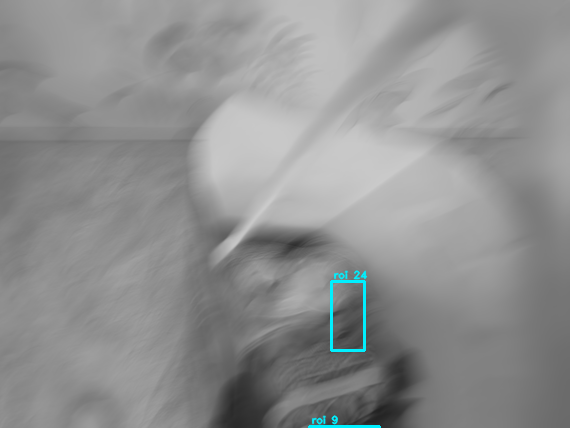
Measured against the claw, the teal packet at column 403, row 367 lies right.
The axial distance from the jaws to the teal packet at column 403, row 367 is 81 mm.
